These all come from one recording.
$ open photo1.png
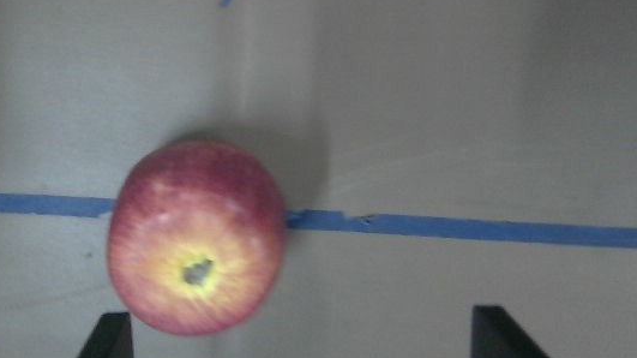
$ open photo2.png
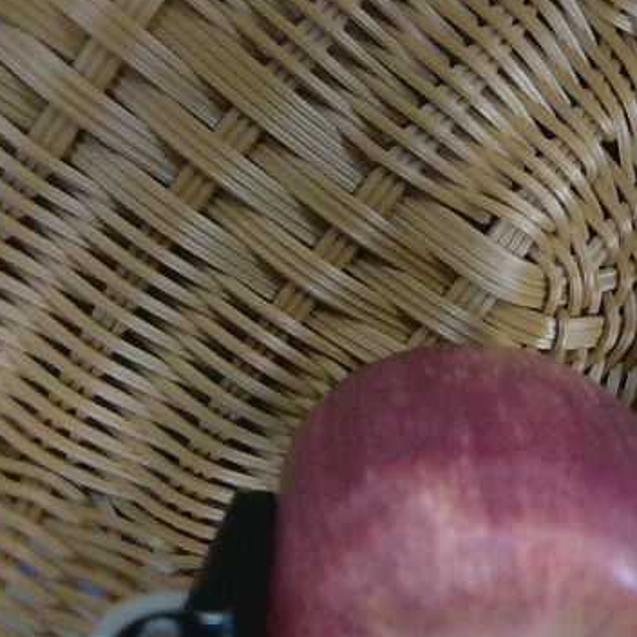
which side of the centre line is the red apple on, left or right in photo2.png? right
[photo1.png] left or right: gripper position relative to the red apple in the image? right
